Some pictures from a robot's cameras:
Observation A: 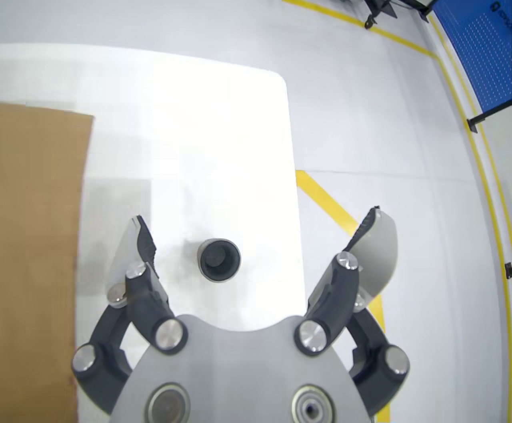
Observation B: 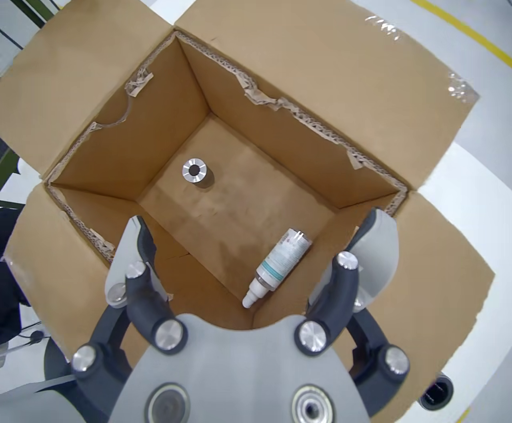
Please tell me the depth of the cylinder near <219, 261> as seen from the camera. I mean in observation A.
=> Somewhere near 23.6 cm.
